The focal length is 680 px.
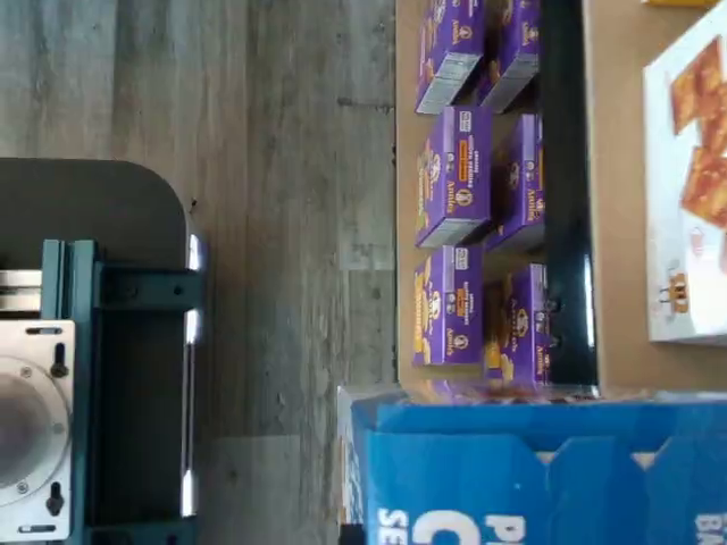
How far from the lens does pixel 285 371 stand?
1009 millimetres

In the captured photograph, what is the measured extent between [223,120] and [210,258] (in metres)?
0.213

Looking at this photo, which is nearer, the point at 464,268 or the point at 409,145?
the point at 464,268

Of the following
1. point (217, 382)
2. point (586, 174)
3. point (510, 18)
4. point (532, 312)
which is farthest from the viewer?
point (217, 382)

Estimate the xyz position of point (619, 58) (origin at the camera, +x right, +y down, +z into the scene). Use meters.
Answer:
(0.125, -0.115, 0.349)

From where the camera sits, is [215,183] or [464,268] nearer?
[464,268]

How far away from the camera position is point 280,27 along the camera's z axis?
1078mm

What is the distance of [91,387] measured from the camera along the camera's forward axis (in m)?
0.619

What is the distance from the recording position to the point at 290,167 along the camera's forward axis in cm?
105.0

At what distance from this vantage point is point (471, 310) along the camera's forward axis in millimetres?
781

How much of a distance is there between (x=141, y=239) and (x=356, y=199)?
1.428 ft

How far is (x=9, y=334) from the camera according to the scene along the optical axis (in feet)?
1.963

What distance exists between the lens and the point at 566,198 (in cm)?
37.2

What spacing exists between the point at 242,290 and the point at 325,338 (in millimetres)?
143

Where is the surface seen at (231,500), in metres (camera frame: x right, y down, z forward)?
(-0.201, 0.305, 0.976)

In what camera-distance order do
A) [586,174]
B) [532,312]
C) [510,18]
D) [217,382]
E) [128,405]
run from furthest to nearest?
[217,382] → [510,18] → [532,312] → [128,405] → [586,174]

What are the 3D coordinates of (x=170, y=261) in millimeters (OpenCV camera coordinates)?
(-201, -23, 681)

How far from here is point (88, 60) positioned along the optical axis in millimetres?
1033

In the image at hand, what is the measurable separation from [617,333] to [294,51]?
874 mm

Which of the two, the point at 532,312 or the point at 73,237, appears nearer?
the point at 73,237

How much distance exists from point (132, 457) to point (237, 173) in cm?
50.6

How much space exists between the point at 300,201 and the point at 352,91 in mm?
196

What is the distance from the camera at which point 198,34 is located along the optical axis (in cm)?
106.0
